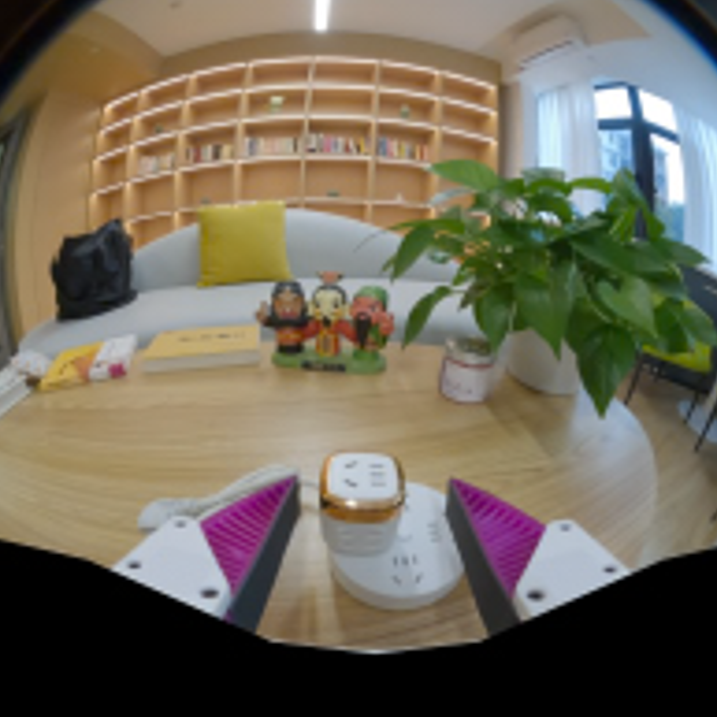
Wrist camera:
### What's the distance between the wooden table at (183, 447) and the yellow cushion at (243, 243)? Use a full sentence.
The distance from the wooden table at (183, 447) to the yellow cushion at (243, 243) is 112.2 cm.

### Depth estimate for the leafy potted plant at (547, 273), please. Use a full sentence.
The range from the camera to the leafy potted plant at (547, 273) is 28.0 cm.

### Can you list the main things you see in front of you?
White socket blocks, a cable, figurines, books, a jar, a potted plant, a sofa, a bag and shelves.

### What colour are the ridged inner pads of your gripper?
They are bright purple-magenta.

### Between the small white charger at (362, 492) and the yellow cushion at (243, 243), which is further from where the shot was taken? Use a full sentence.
Comparing the small white charger at (362, 492) and the yellow cushion at (243, 243), the more distant object is the yellow cushion.

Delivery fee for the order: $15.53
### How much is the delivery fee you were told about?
$15.53

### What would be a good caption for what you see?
Gripper reaching for a socket block in a cosy lounge

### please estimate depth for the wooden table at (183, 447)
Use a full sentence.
The wooden table at (183, 447) lies at roughly 30.2 cm from the camera.

